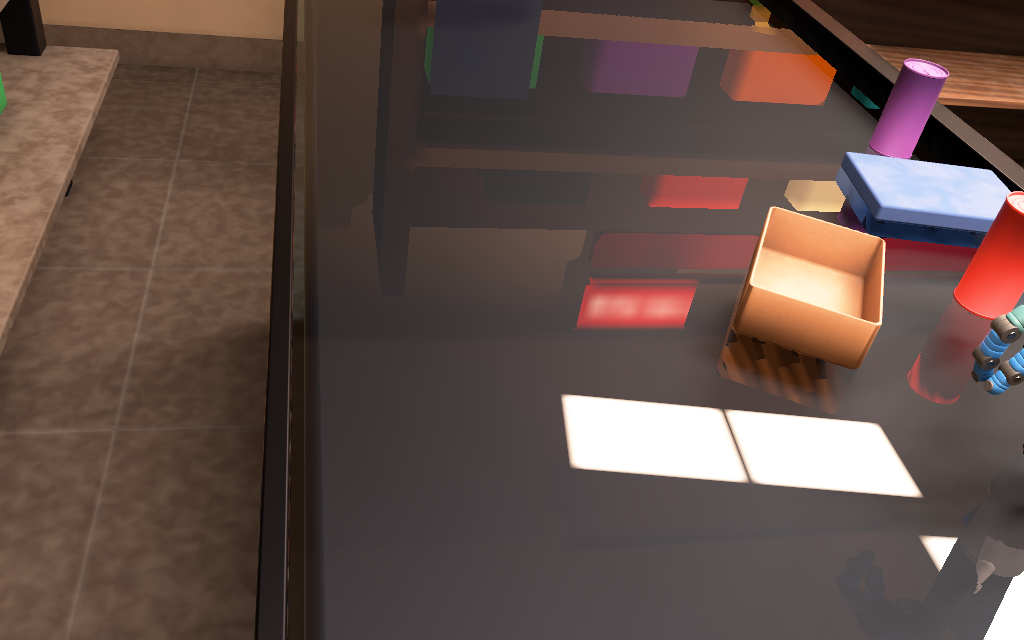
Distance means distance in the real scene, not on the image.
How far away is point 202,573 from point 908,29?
310.3 centimetres

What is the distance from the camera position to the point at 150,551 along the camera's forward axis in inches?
66.37

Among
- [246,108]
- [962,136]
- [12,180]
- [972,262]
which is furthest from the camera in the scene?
[246,108]

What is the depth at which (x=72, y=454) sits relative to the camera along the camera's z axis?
1842 mm

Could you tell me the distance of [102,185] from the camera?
2.656 m

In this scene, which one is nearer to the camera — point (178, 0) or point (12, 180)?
point (12, 180)

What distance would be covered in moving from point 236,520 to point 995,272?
142.9cm

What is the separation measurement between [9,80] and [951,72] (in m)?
3.052

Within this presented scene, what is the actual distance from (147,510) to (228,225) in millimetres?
1061

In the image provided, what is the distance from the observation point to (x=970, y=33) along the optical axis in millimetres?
3384

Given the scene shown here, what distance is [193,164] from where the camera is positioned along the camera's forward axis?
2.825 metres

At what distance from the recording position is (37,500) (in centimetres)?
174.1

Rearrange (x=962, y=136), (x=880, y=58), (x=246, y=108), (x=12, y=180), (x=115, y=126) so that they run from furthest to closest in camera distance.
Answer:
(x=246, y=108), (x=115, y=126), (x=12, y=180), (x=880, y=58), (x=962, y=136)

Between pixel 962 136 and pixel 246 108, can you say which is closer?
pixel 962 136

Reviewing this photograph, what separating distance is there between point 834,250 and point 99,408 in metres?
1.624

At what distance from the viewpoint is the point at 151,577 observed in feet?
5.389

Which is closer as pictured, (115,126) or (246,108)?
(115,126)

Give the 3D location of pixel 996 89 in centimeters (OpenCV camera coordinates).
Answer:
(172.8, -82.2, 312.7)

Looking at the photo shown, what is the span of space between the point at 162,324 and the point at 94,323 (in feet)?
0.521

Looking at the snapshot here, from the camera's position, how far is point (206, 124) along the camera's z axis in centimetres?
304.6

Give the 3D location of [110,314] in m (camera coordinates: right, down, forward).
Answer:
(-1.009, -0.014, 2.203)

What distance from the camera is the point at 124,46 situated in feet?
10.792

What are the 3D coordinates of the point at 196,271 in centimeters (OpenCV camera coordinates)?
(-86.0, -13.2, 238.9)
